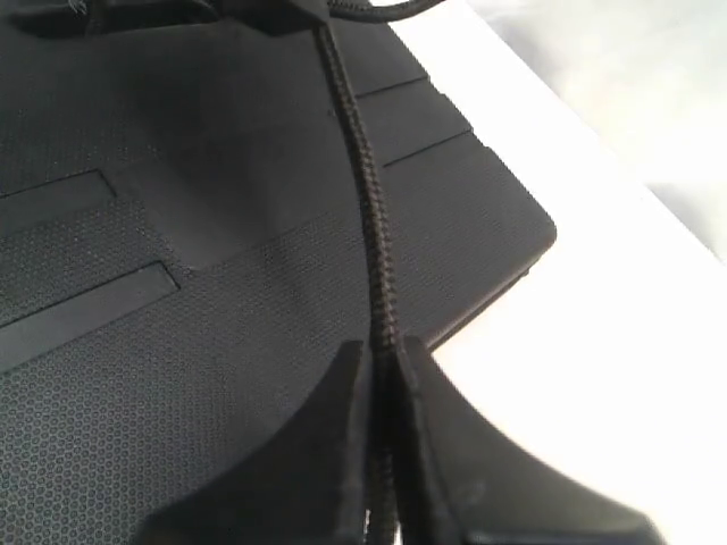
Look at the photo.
Input: How far into the scene is the point at 222,45, counting from the camera? No need to be exact.
Output: 25 centimetres.
Input: Which sits in front relative to the camera, the point at 524,262 or the black case at 170,376?
Output: The black case at 170,376.
Input: Which object, the point at 637,341 or the point at 290,64, has more distance to the camera?
Output: The point at 637,341.
